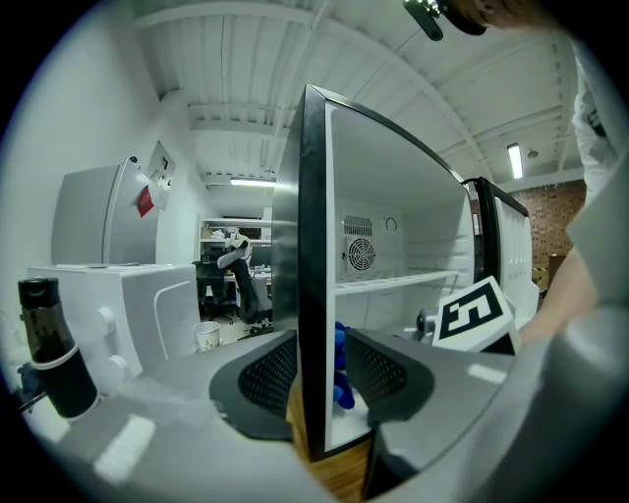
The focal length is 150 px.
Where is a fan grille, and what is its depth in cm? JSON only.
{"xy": [361, 253], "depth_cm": 36.0}
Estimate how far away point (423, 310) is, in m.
0.133
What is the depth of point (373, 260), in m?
0.383
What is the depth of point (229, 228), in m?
3.217
